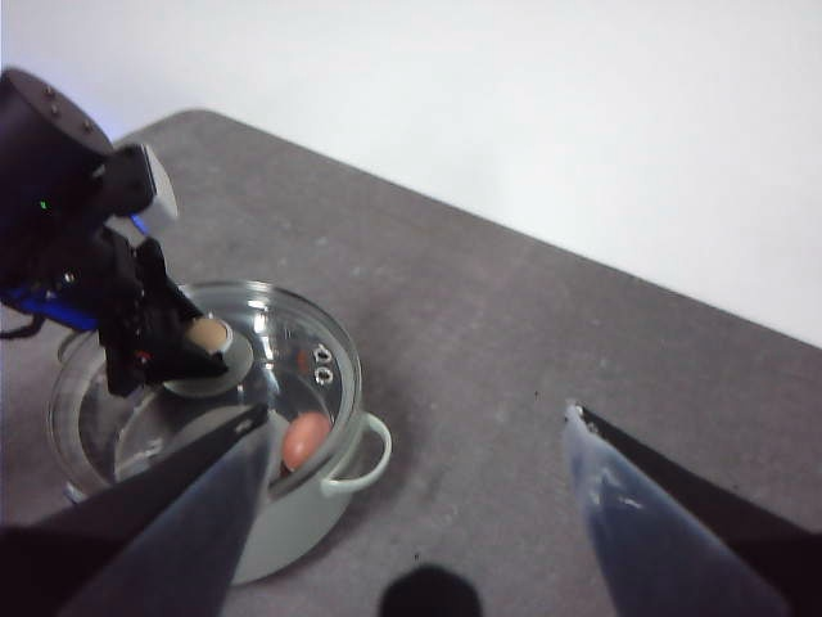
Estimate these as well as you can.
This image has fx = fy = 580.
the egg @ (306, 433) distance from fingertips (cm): 41
